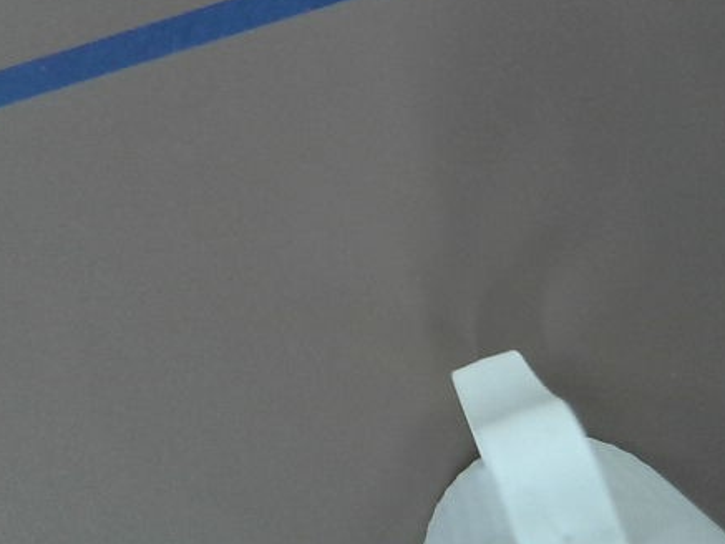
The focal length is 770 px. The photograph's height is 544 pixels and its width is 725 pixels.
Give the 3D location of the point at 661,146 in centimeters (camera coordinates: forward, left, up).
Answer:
(21.7, -8.3, 3.5)

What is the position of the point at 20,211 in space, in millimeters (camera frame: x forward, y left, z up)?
(218, 99, 17)

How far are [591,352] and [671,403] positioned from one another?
2.7 centimetres

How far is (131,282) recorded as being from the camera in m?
0.220

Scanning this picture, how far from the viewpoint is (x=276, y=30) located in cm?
21.4

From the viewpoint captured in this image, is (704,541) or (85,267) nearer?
(704,541)

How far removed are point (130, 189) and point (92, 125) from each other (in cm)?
2.1

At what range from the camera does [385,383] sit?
22.3 cm

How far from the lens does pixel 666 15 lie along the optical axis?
0.214 m

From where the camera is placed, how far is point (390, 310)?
22.1 centimetres

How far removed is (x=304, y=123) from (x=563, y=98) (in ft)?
0.237

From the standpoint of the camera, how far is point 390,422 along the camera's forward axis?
22.4 centimetres

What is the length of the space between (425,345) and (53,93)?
12.8 centimetres

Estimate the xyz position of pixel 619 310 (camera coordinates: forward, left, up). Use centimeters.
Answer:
(22.1, -7.2, -1.1)

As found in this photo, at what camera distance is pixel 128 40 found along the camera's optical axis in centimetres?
21.3

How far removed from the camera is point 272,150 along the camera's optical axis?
21.7 cm

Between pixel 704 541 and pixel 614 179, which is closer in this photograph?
pixel 704 541

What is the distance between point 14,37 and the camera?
0.213 meters

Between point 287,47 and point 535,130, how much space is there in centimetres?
7.3

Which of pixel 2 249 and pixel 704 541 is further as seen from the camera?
pixel 2 249

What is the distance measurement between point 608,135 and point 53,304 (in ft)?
0.541
